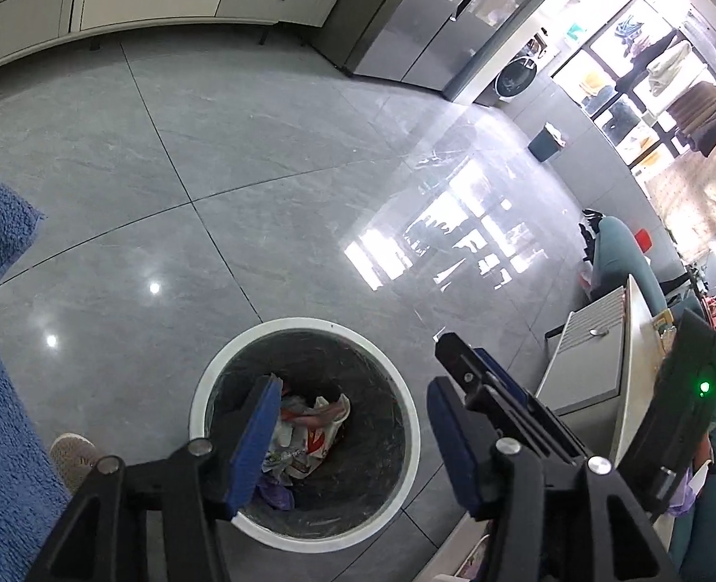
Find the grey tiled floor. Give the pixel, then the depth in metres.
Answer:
(252, 178), 0.780 metres

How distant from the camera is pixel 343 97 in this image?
1243mm

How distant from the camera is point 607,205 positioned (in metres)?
2.587

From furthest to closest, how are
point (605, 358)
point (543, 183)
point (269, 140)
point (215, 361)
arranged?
1. point (543, 183)
2. point (269, 140)
3. point (605, 358)
4. point (215, 361)

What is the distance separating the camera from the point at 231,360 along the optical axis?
0.978 ft

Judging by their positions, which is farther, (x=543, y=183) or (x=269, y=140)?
(x=543, y=183)

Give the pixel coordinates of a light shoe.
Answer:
(73,459)

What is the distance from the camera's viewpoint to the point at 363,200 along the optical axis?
94.6 cm

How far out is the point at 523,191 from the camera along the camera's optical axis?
1825 millimetres

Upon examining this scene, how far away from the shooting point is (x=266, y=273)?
2.206 feet

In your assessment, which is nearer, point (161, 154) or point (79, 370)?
point (79, 370)

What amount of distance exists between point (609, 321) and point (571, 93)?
10.026 feet

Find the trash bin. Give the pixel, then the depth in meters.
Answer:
(415, 435), 0.358 meters

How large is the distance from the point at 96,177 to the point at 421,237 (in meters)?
0.930

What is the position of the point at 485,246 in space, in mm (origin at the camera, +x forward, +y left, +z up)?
(1197, -491, 175)

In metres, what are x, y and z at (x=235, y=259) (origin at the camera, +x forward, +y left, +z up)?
(0.650, 0.255, 0.065)

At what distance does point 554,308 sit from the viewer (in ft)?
4.278

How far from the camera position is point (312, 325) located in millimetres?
360

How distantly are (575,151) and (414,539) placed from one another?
11.594ft

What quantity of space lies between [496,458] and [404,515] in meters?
0.642
